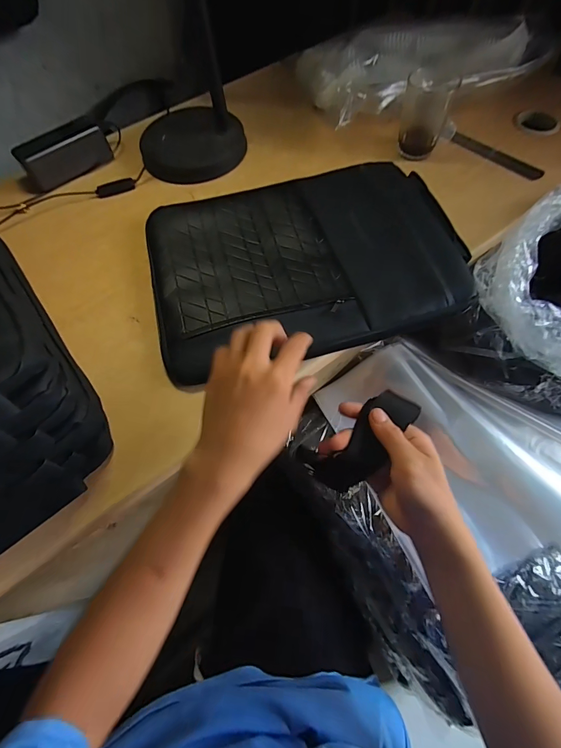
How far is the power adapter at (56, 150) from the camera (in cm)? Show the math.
Endpoints: (26, 174), (105, 135)
Real size ≈ 13.6 cm
Size in the image = √((105 − 26)² + (174 − 135)²) = 88 px
Focal length ≈ 350 px
Depth = focal length × real size ÷ size in the image = 350 × 13.6 ÷ 88 = 54.1 cm
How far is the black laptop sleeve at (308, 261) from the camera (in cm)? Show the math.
Endpoints: (155, 311), (465, 245)
Real size ≈ 40.2 cm
Size in the image = √((465 − 155)² + (311 − 245)²) = 317 px
Depth = focal length × real size ÷ size in the image = 350 × 40.2 ÷ 317 = 44.4 cm
